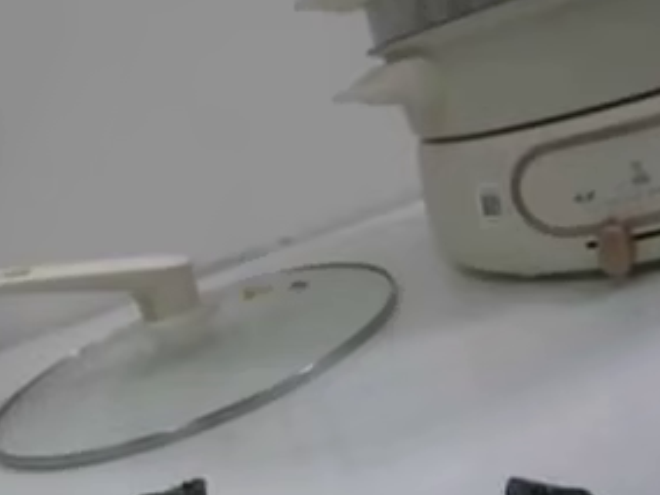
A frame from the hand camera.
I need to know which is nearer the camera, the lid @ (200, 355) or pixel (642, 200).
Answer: pixel (642, 200)
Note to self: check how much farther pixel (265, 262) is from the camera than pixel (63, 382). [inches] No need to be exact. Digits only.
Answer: 7
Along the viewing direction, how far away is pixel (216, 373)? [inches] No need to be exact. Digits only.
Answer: 18
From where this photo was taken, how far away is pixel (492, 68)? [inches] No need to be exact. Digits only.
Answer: 15
